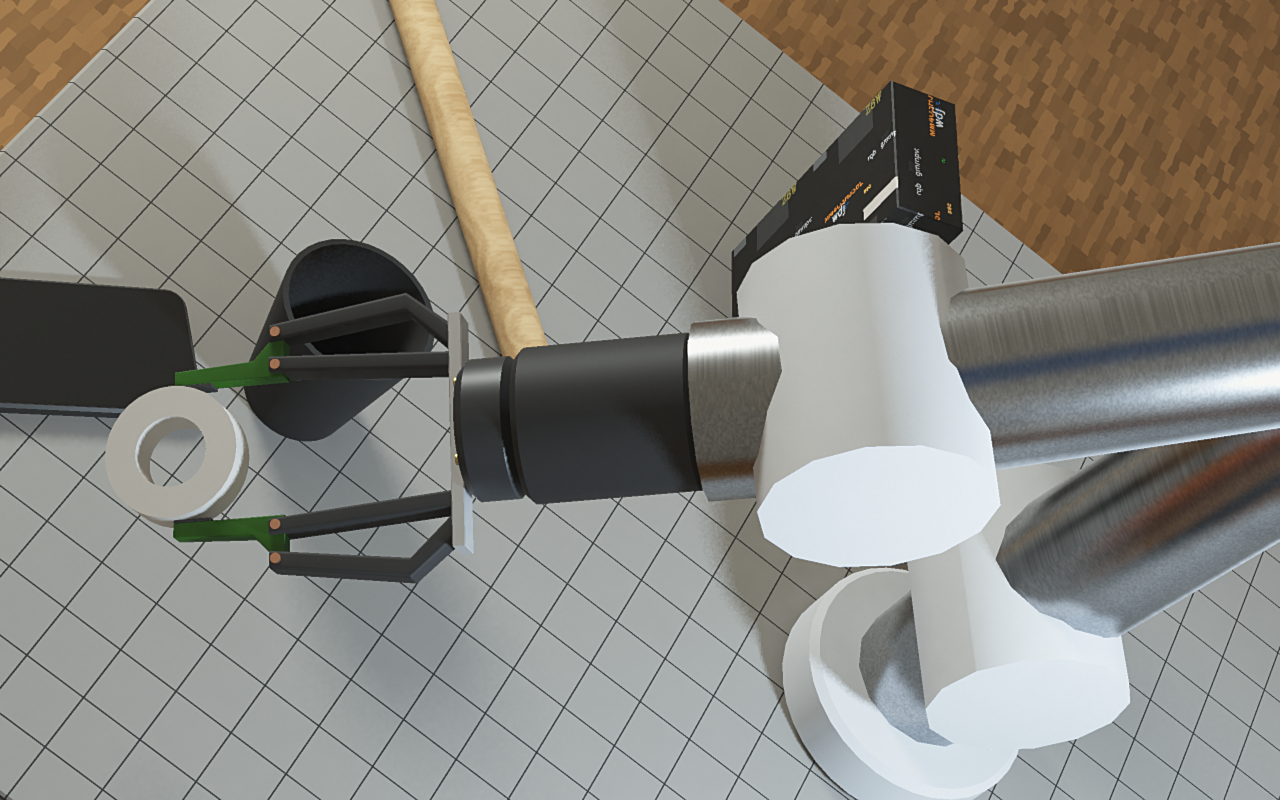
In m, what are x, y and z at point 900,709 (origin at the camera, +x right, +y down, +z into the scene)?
(0.132, 0.157, 1.421)

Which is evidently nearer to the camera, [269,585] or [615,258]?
[269,585]

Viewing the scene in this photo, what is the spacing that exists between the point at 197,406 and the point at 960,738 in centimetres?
42.6

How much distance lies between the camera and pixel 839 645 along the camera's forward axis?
4.729 ft

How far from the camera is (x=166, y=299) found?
1381 mm

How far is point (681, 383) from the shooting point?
1162mm

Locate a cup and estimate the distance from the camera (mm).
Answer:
[322, 290], 1380 mm

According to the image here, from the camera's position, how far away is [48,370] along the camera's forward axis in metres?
1.327

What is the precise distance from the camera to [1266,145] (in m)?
3.167

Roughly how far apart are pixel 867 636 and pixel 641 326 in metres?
0.220

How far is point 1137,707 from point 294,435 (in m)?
0.513

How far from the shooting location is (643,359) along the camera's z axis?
1.172m

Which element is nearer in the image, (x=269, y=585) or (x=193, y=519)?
(x=193, y=519)

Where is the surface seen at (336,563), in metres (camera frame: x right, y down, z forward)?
(-0.130, 0.070, 1.193)

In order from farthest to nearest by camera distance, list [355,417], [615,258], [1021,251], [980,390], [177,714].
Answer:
[1021,251] > [615,258] > [355,417] > [177,714] > [980,390]

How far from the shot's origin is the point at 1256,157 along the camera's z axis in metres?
3.146

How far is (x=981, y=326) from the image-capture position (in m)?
1.151

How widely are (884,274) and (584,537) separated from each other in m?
0.337
